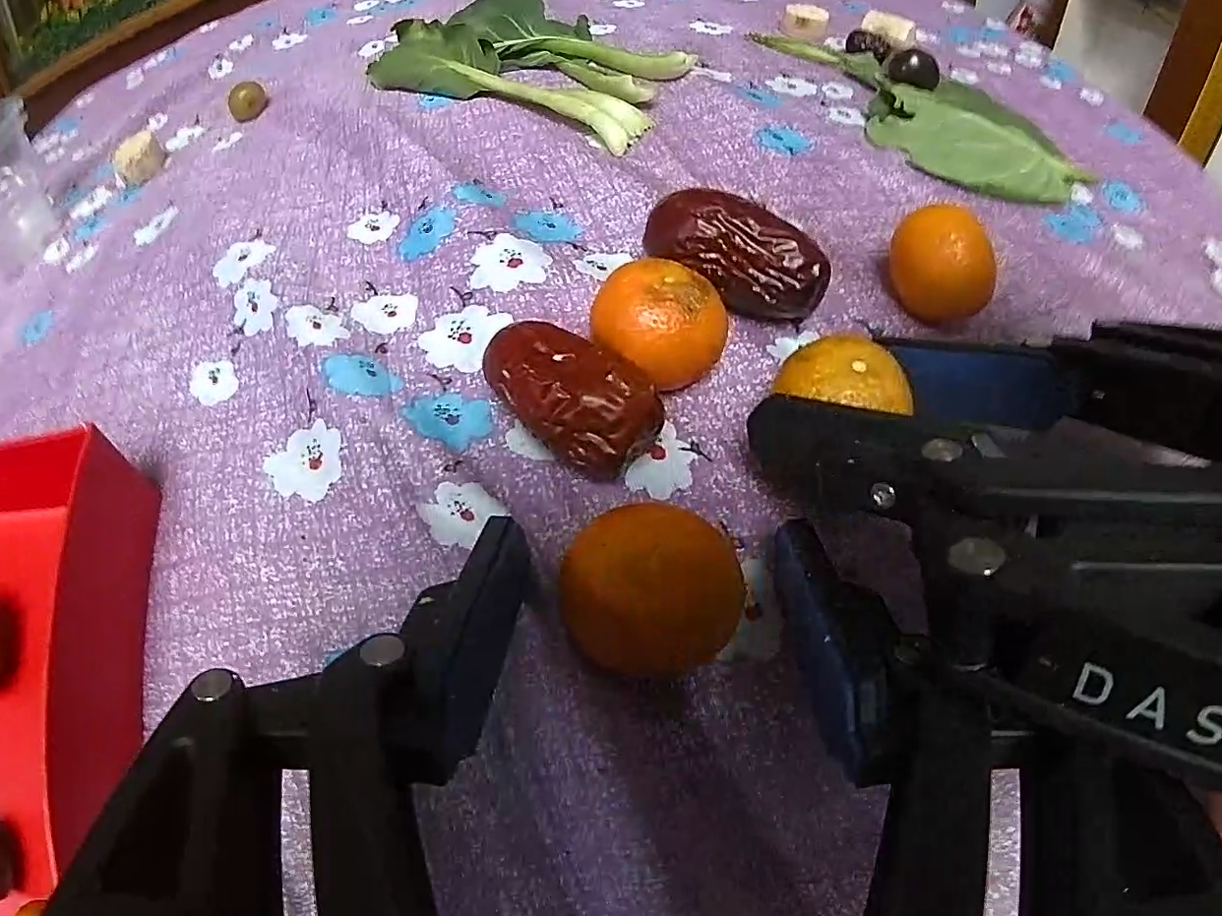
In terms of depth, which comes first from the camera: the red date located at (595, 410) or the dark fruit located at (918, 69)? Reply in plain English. When the red date located at (595, 410) and the dark fruit located at (918, 69) are compared by distance to the camera, the closer is the red date.
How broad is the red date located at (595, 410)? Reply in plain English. The red date located at (595, 410) has a width of 2.5 cm.
